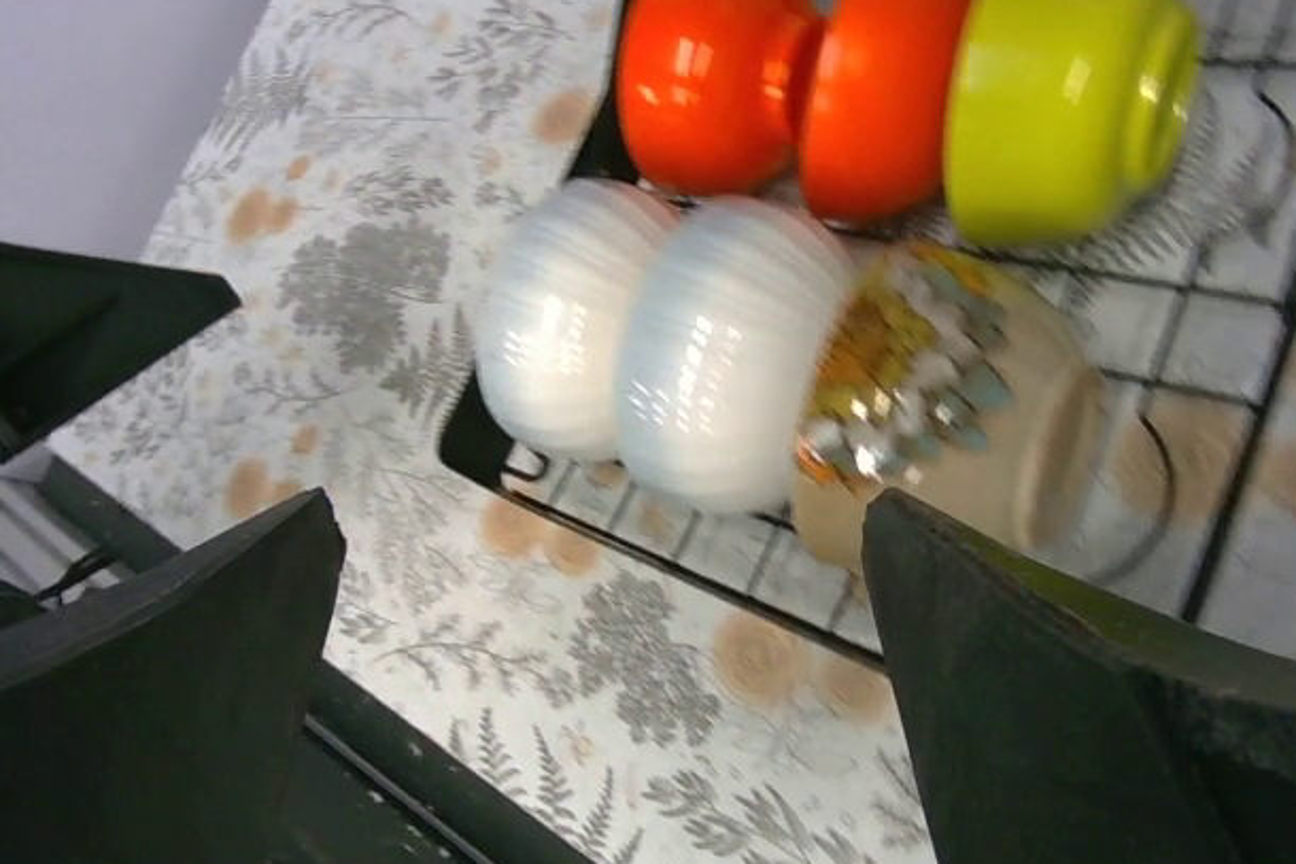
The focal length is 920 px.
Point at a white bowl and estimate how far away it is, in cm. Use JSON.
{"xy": [748, 281], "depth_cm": 29.7}
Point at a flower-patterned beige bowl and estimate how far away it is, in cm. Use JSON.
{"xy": [955, 404], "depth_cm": 25.4}
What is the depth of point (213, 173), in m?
0.73
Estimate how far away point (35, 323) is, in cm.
27.7
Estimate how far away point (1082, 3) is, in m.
0.28
